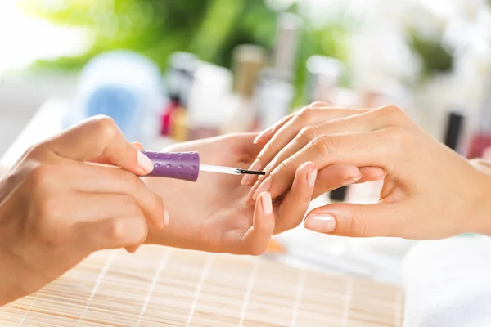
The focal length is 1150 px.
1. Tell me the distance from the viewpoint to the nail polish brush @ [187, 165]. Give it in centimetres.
55.3 centimetres, roughly.
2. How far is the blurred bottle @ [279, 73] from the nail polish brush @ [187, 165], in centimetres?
~41.3 centimetres
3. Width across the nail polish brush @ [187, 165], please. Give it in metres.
My estimate is 0.014 metres.
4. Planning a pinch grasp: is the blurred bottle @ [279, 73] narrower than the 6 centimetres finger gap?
yes
